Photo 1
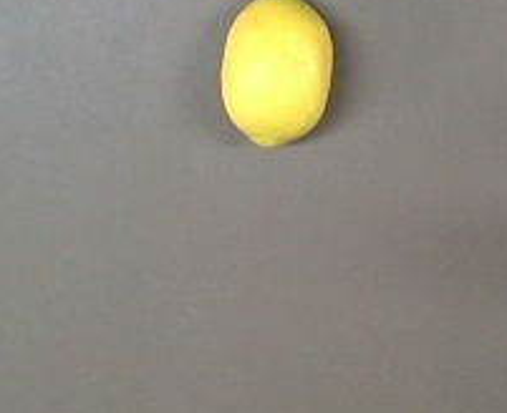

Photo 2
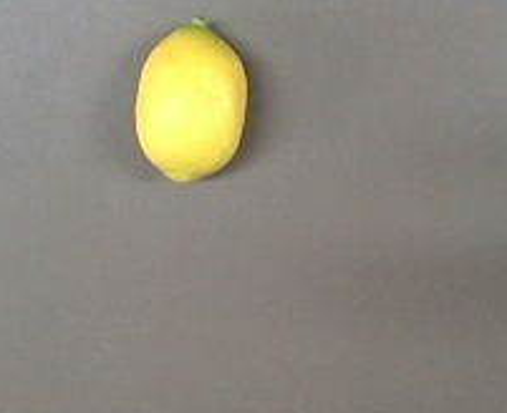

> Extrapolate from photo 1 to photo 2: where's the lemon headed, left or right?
Left.
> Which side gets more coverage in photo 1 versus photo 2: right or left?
Left.
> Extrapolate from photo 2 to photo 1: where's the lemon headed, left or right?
Right.
